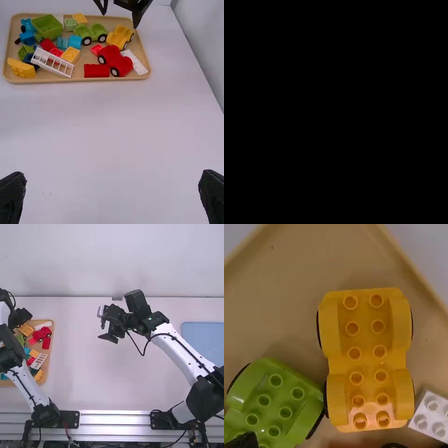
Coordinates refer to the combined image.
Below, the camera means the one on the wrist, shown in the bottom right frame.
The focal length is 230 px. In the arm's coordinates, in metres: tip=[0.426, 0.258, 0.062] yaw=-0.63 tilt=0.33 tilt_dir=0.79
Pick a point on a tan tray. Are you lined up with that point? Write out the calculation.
Tan tray: at (293, 264)
Going straight down, the gripper lands at: (364, 402)
Gap right in the image ≈ -0.048 m
Gap up in the image ≈ 0.093 m
Image right, in the arm's axes = (cos(yaw), sin(yaw)) = (cos(-0.63), sin(-0.63)) = (0.808, -0.589)
Image up, in the arm's axes = (-sin(yaw), cos(yaw)) = (0.589, 0.808)
Move = gap right * image right + gap up * image up = -0.048 * (0.808, -0.589) + 0.093 * (0.589, 0.808) = (0.016, 0.103) m
New position = tip + move = (0.426, 0.258) + (0.016, 0.103) = (0.442, 0.361) m
Length of the move = sqrt(0.016^2 + 0.103^2) = 0.104 m
Lined up (within 0.02 m)? 0.104 >= 0.02, so no
